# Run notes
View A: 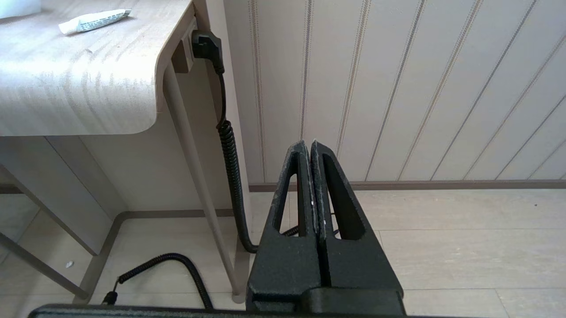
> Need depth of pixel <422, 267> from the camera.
92.1 centimetres.
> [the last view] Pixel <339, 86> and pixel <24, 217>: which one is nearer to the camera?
Pixel <339, 86>.
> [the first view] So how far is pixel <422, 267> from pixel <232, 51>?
87.7 centimetres.
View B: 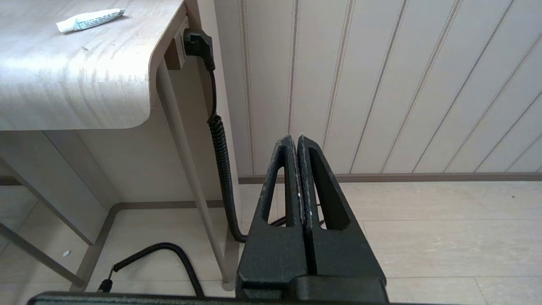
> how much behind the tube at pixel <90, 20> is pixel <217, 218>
75.2 centimetres.
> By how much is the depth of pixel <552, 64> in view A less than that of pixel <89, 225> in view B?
29.0 centimetres.
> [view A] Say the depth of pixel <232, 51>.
70.9 centimetres.
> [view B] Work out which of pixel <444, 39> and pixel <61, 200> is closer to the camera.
Pixel <444, 39>.
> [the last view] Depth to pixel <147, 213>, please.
111.8 centimetres.
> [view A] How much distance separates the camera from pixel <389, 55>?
70.9 centimetres.
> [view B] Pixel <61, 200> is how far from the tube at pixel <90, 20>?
82.4 centimetres.
